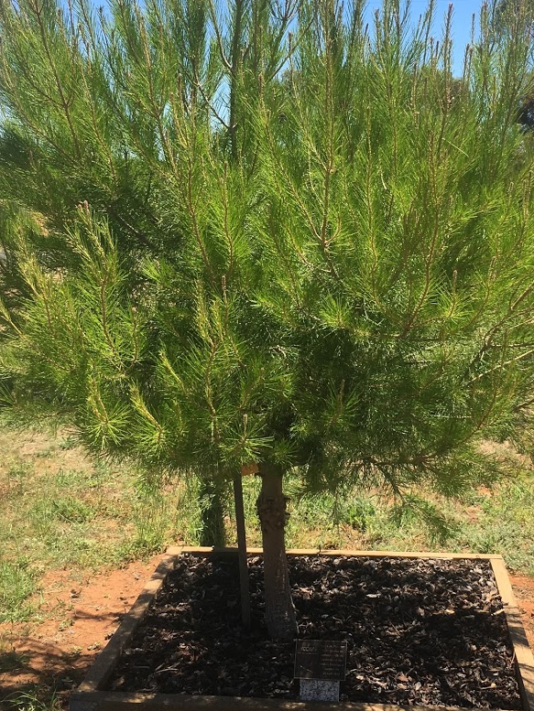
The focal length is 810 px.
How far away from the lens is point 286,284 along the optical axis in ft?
6.88

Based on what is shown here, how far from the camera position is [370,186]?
1.93 metres

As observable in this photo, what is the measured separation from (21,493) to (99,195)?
12.9 ft

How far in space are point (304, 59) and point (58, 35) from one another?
839mm

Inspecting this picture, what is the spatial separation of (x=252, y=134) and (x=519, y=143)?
0.86 m

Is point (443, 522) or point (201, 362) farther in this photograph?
point (443, 522)

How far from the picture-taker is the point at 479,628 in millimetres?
3542

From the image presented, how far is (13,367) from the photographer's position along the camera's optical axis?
7.36 ft

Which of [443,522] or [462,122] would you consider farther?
[443,522]

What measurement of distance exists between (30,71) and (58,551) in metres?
3.28

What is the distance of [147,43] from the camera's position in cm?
241

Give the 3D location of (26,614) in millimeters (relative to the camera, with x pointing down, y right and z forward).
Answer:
(1330, -1232, 4337)

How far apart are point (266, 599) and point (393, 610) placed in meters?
0.64

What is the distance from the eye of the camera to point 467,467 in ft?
7.84

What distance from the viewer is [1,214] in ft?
9.83

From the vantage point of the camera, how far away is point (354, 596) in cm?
387

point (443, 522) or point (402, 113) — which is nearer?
point (402, 113)

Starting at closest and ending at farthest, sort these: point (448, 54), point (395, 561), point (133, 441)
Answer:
point (448, 54) → point (133, 441) → point (395, 561)

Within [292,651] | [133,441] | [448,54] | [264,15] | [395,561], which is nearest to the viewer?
[448,54]

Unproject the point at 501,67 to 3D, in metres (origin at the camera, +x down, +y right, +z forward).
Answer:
(-0.89, 0.72, 2.41)

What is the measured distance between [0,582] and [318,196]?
3437mm

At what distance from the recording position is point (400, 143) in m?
2.10

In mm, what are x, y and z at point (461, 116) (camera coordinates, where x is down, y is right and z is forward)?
(-676, 548, 2229)
